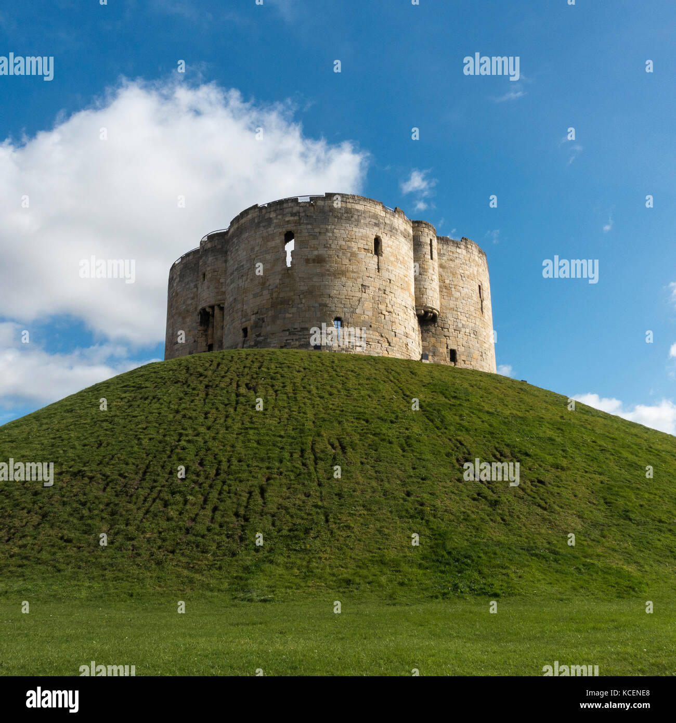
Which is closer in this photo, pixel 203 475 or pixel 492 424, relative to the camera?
pixel 203 475

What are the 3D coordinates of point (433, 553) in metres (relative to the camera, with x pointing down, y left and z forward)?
(6.06, -3.02, 19.27)

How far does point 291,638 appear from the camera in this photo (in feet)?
40.7

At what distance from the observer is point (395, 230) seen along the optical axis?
43500 millimetres

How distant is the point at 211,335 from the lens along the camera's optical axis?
4775cm

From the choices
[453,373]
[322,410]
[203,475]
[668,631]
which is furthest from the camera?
[453,373]

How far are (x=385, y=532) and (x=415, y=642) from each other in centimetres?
847

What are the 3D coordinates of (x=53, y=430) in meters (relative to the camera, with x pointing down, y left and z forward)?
(3.19, 13.10, 28.05)

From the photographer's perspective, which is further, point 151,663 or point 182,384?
point 182,384

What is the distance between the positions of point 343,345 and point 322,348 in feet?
4.55

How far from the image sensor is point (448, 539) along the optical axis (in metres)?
20.0

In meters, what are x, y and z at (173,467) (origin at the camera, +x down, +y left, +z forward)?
(4.19, 6.49, 24.11)

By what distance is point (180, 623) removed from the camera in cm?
1424

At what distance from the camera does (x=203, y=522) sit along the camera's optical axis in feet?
69.1

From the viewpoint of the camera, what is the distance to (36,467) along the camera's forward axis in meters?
24.8

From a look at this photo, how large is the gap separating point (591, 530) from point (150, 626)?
607 inches

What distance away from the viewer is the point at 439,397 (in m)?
31.4

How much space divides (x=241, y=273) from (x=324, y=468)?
22319 mm

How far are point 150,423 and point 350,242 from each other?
63.7 ft

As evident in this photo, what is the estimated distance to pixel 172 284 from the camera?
53.8 m

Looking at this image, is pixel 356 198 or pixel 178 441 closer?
pixel 178 441

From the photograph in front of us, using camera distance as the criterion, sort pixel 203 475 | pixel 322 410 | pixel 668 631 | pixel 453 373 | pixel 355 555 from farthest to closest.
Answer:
1. pixel 453 373
2. pixel 322 410
3. pixel 203 475
4. pixel 355 555
5. pixel 668 631

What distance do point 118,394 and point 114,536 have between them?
40.7 feet
